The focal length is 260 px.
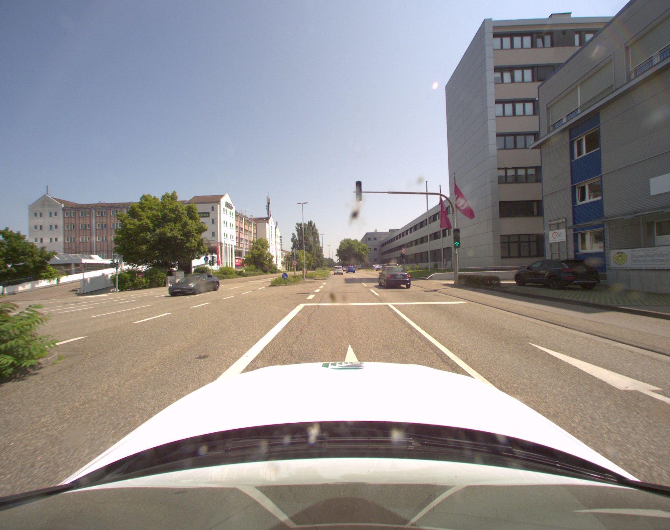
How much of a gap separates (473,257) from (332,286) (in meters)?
18.0

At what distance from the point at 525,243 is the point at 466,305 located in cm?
2089

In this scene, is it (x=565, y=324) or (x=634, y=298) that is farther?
(x=634, y=298)

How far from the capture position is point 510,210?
2891 centimetres

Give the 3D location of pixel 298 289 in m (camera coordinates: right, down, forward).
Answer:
(-2.52, 1.66, 17.69)

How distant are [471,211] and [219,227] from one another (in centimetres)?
5217

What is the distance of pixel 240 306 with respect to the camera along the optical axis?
10.2 meters

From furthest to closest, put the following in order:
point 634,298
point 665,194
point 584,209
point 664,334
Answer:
point 584,209 → point 665,194 → point 634,298 → point 664,334

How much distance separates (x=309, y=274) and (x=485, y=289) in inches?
930

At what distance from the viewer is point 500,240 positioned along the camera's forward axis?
24.2 m

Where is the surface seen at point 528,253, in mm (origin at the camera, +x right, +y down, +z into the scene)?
(18792, -1076, 24782)

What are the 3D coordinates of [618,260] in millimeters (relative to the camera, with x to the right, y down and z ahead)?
(13772, -199, 12309)

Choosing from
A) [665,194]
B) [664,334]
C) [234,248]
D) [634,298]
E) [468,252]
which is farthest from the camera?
[234,248]

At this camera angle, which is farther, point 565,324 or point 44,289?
point 44,289

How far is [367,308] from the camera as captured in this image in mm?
9238

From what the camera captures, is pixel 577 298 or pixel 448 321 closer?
pixel 448 321

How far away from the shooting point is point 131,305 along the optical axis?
13749 mm

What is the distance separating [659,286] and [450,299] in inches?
344

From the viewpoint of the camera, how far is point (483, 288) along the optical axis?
525 inches

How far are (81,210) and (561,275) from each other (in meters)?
84.5

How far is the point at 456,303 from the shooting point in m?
9.93

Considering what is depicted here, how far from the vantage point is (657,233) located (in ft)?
39.7

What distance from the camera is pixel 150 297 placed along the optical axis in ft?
61.4
